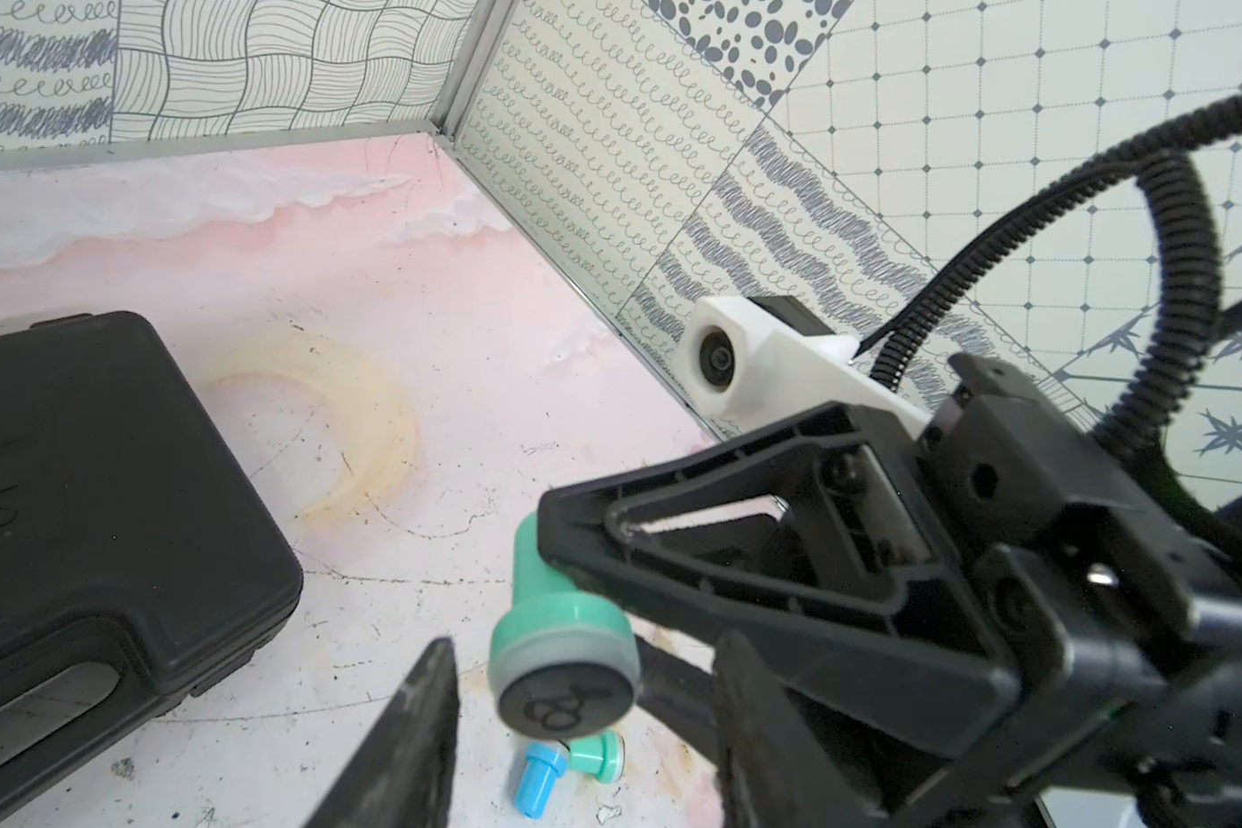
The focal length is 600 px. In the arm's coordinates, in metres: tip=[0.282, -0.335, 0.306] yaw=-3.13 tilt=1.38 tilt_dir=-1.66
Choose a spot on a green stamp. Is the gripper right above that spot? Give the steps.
Green stamp: at (565, 676)
Going straight down, the gripper lands at: (574, 682)
Gap right in the picture ~ -0.001 m
Gap up in the picture ~ 0.001 m
Picture right, in the arm's axes = (cos(yaw), sin(yaw)) = (cos(-3.13), sin(-3.13)) = (-1.000, -0.012)
Picture up, in the arm's axes = (-sin(yaw), cos(yaw)) = (0.012, -1.000)
Move = gap right * picture right + gap up * picture up = -0.001 * (-1.000, -0.012) + 0.001 * (0.012, -1.000) = (0.001, -0.001) m
Target = tip + move = (0.282, -0.335) + (0.001, -0.001) = (0.283, -0.336) m
Length of the move = sqrt(0.001**2 + (-0.001)**2) = 0.001 m
Lined up (within 0.02 m)? 0.001 < 0.02, so yes
